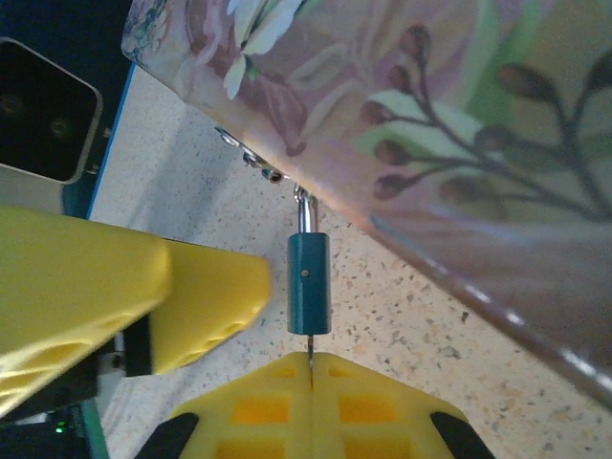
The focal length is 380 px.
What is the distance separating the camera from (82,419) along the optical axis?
0.365 m

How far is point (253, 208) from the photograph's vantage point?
0.713 ft

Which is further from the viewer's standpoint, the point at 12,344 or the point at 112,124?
the point at 112,124

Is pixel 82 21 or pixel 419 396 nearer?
pixel 419 396

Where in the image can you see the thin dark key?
(310, 346)

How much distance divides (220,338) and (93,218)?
0.465m

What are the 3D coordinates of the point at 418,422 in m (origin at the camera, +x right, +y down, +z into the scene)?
(0.018, 0.031, 0.060)

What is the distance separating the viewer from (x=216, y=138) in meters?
0.275

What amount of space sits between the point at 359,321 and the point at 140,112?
416mm

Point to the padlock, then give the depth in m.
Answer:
(309, 284), 0.089 m

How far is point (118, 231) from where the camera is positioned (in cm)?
8.4

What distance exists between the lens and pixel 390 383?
2.88 inches

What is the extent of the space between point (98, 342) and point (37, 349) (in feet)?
0.048

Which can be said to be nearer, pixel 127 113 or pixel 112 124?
pixel 127 113

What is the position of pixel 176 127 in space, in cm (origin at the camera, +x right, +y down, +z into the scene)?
(-12.0, -9.7, 34.3)

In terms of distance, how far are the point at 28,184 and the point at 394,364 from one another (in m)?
0.151

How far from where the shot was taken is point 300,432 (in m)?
0.058

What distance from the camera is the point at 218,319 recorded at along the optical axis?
0.460ft

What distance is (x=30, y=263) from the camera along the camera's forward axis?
7.4 centimetres
